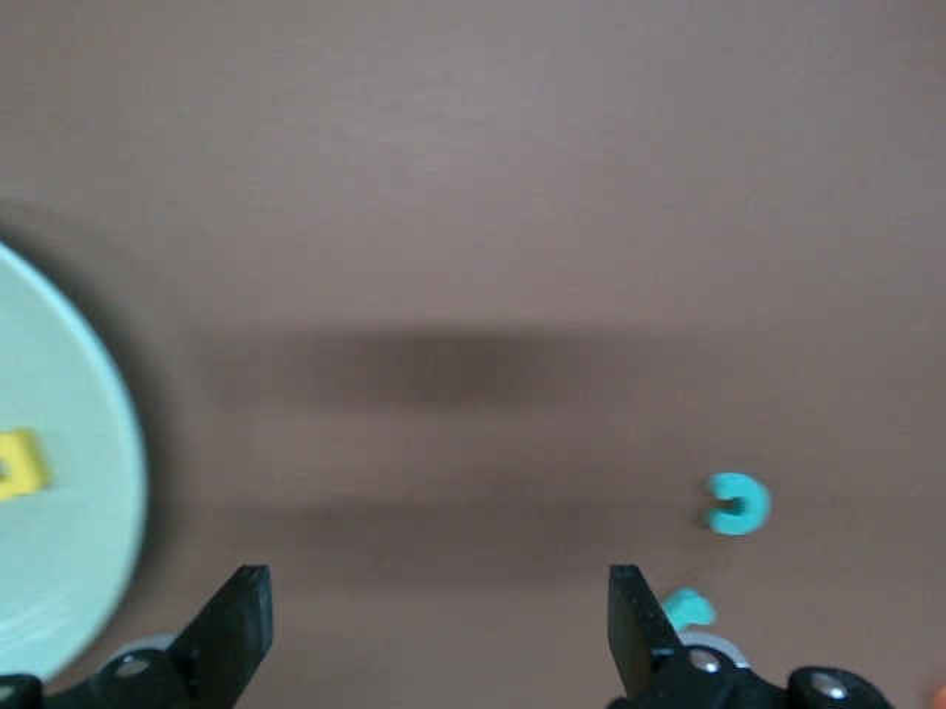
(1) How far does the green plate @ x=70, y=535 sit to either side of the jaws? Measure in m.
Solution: 0.146 meters left
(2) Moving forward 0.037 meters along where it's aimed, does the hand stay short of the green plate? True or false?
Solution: true
